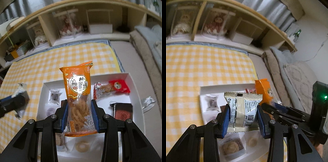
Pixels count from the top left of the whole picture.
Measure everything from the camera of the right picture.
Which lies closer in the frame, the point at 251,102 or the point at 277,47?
the point at 251,102

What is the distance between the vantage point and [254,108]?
102mm

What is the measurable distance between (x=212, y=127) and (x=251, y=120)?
0.181 feet

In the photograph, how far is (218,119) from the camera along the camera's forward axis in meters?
0.072

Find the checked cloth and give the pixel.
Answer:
[180,77]

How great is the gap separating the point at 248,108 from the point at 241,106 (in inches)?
0.39

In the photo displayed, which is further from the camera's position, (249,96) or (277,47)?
(277,47)

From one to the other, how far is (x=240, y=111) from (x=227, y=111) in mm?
17

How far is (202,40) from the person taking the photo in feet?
0.993

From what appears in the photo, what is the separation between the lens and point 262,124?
0.070 metres

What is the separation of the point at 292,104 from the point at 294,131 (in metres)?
0.438

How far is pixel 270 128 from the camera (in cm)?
6.4

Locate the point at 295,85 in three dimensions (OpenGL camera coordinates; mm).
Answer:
(302, -25, -421)

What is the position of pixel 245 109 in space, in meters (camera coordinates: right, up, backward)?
(-0.001, -0.037, -0.098)

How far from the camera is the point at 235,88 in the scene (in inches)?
9.46

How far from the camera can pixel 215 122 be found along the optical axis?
67 millimetres

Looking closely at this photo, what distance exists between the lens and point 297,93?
1.331 ft

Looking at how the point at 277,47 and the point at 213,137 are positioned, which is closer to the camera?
the point at 213,137
